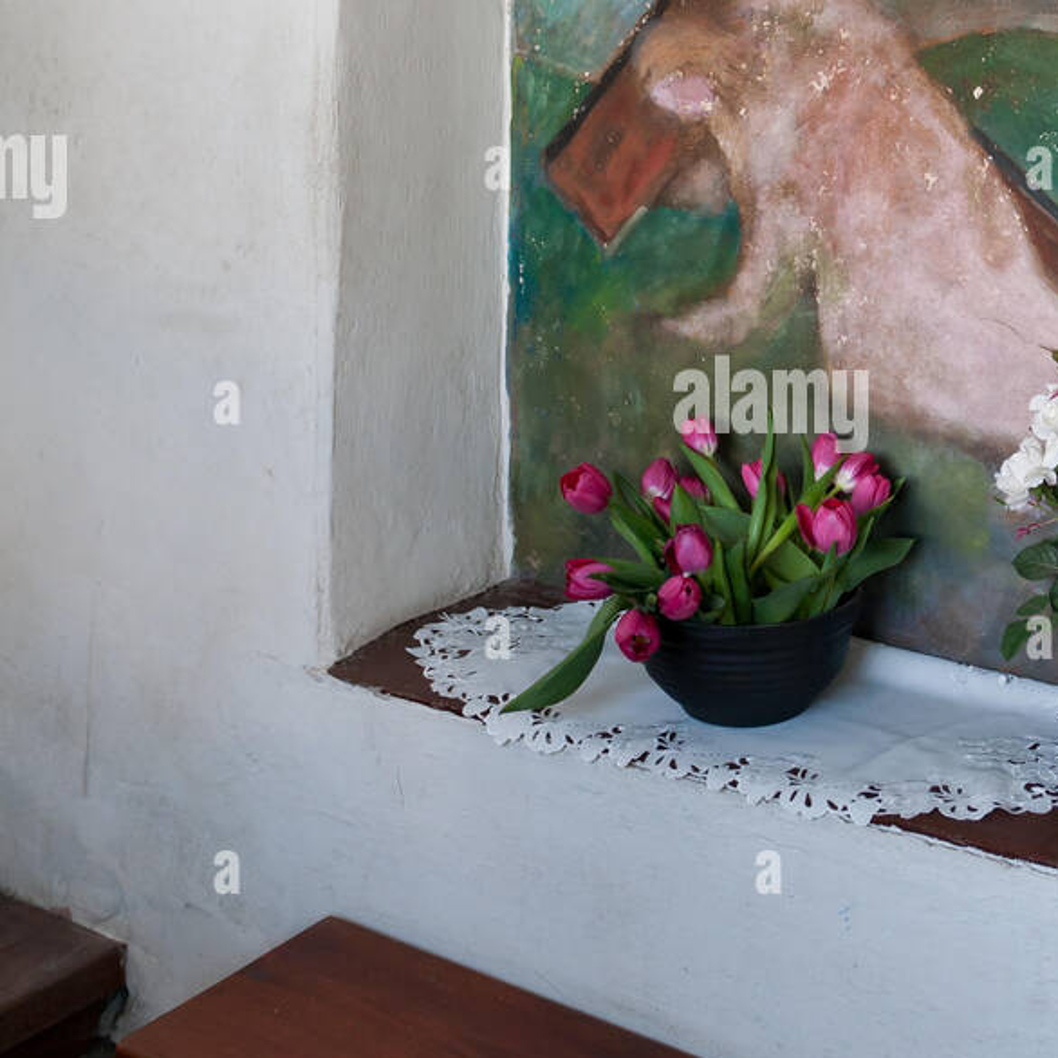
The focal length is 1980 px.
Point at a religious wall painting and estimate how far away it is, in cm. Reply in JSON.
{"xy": [842, 51], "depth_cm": 212.8}
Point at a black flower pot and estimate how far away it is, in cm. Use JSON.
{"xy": [751, 665], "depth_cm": 198.8}
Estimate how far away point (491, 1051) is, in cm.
195.8
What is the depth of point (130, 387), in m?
2.318
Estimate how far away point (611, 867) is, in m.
2.003
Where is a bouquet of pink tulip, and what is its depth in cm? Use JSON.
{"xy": [724, 547], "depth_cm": 204.9}
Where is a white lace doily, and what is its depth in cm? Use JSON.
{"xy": [815, 753], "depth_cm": 197.1}
